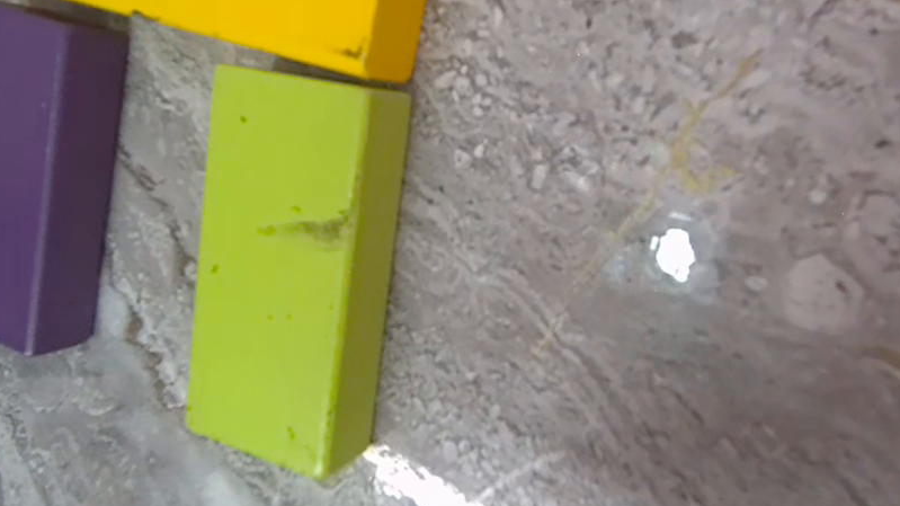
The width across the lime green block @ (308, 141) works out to 3.3 cm.
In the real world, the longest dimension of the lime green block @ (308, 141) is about 5.9 cm.
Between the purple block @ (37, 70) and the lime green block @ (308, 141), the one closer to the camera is the lime green block.
